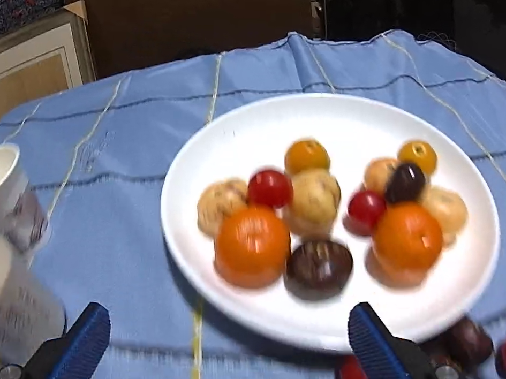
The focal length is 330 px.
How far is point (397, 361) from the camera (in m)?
0.075
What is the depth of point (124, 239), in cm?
25.5
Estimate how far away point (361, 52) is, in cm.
45.5
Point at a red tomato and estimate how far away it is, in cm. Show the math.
Position in the image: (270, 189)
Endpoints: (248, 185), (292, 192)
Span in pixels = sqrt((292 - 248)**2 + (192 - 185)**2) = 45 px
Real span ~ 2.9 cm
Depth = focal length * real span / span in pixels = 330 * 2.9 / 45 = 21.3 cm
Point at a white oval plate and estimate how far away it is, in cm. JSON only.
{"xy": [249, 138], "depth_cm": 30.5}
